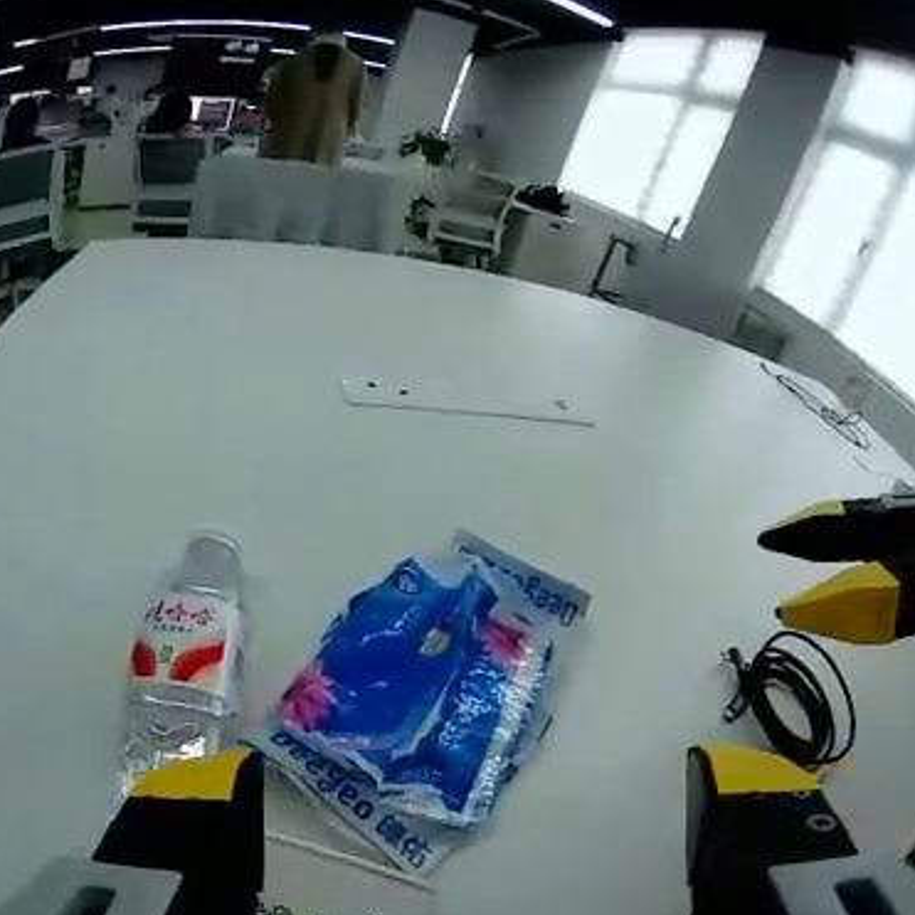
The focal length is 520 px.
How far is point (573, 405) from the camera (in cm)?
62.1
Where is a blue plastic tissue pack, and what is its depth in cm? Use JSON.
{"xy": [420, 704], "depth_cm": 23.5}
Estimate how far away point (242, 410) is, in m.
0.416
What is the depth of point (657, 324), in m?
1.212
